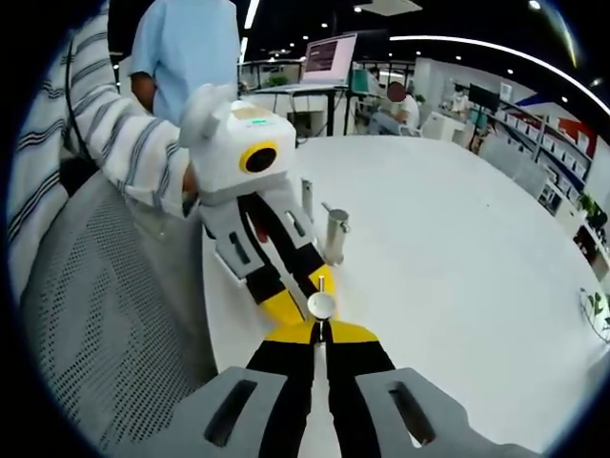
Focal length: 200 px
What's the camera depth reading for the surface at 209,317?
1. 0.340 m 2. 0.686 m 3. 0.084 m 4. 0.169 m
4
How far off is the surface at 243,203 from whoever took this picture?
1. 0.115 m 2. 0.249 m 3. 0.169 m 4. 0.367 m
3
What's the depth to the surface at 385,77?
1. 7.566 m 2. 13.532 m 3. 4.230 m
3
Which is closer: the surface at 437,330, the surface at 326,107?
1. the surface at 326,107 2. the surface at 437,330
2
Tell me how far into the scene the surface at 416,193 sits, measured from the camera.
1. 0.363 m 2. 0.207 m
1
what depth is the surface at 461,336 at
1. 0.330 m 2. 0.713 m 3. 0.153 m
3
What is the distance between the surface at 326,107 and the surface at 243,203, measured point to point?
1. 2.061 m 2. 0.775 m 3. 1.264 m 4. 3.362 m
1
